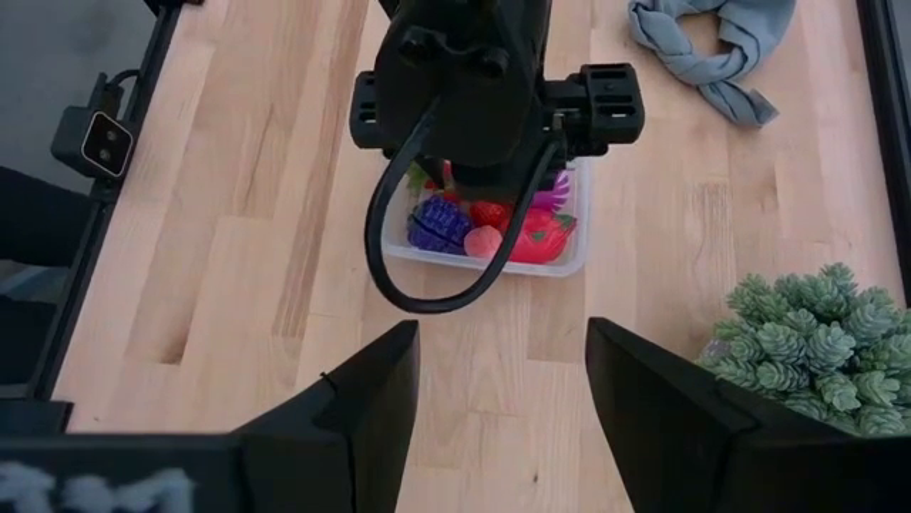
Is the red strawberry near (548, 227) beyond where the jaws end up after a 0.4 m advance along their pointing direction?
1: Yes 2: No
2
Should you shift left or right to be lined up with the red strawberry near (548, 227)?
1: right 2: left
1
